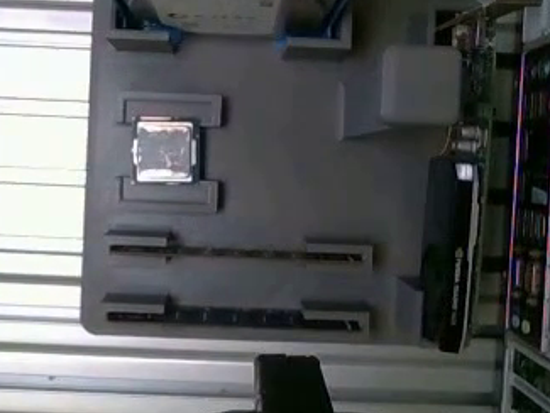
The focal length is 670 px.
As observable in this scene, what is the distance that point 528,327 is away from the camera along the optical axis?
1.187 feet

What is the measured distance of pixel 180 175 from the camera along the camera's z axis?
361mm

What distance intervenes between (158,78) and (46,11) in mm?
76

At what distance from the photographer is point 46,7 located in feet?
1.207

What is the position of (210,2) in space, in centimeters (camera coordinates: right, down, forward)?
(-2.9, -9.3, 30.0)

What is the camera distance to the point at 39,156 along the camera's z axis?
14.66 inches

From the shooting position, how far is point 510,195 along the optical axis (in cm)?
39.5

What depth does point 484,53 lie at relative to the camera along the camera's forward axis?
1.010 ft

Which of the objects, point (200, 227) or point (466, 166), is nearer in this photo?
point (466, 166)

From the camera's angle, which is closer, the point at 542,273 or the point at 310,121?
the point at 542,273

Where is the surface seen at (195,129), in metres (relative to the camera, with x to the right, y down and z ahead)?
(-0.044, -0.042, 0.361)

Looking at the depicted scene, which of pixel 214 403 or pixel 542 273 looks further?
pixel 214 403

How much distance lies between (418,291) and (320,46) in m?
0.139

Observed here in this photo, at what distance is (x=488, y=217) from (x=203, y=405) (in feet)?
0.647

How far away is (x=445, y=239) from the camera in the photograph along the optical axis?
32.0cm

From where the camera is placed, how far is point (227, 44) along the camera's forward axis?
36.8 centimetres

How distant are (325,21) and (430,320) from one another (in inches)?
6.24

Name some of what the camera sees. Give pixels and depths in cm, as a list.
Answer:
- ram [239,251]: 37.6 cm
